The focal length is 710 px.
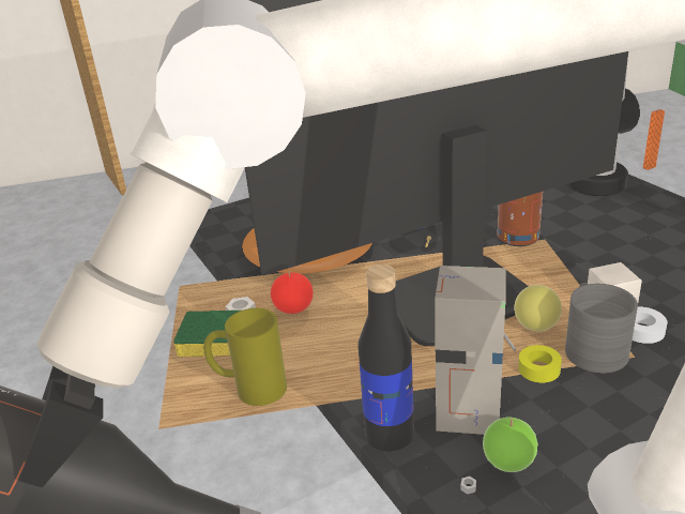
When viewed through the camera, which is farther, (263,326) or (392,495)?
(263,326)

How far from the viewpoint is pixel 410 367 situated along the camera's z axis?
2.597 ft

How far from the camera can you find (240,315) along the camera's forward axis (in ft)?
3.01

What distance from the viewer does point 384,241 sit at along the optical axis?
1.27 metres

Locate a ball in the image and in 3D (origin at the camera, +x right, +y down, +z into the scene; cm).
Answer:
(537, 307), at (27.1, 7.1, 96.7)

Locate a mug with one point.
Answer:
[252,356]

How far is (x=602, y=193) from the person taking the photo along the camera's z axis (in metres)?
1.35

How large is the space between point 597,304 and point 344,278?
40.9 cm

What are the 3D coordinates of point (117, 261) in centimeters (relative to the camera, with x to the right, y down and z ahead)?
(-13.0, 0.3, 41.8)

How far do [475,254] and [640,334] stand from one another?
0.834ft

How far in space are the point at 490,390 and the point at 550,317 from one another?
214 millimetres

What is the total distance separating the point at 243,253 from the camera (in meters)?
1.27

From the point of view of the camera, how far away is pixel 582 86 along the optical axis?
1010mm

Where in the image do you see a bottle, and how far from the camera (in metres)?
[385, 366], 0.768 metres

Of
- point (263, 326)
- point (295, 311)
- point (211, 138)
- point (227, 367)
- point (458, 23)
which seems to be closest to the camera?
point (458, 23)

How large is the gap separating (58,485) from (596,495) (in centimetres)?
42.7

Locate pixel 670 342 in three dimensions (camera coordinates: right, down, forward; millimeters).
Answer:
(457, 119, 962)

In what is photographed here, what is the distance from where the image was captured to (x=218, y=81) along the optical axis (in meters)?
0.40

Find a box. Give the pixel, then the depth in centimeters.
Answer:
(469, 347), 78.0 centimeters

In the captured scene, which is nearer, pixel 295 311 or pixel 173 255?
pixel 173 255

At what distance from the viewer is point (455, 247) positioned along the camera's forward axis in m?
1.00
